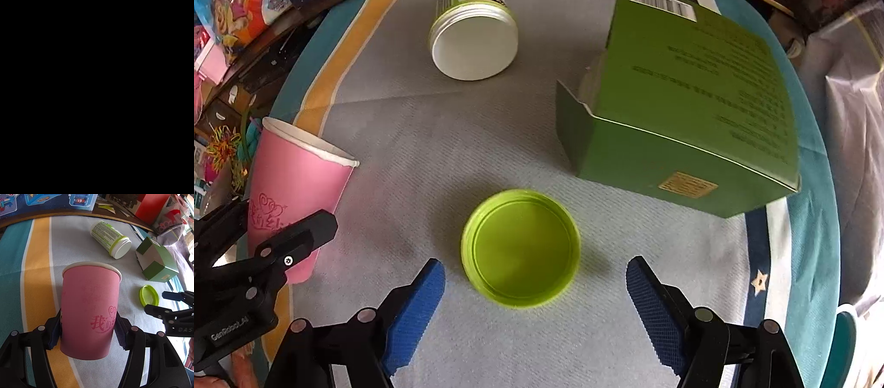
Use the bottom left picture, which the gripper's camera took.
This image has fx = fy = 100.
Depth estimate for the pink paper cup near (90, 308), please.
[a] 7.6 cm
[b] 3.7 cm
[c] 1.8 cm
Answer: [a] 7.6 cm
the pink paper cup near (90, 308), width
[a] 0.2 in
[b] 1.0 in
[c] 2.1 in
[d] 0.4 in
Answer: [c] 2.1 in
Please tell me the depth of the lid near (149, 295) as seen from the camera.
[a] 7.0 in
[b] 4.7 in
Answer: [a] 7.0 in
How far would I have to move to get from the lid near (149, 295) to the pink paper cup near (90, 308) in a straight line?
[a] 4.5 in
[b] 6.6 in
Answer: [b] 6.6 in
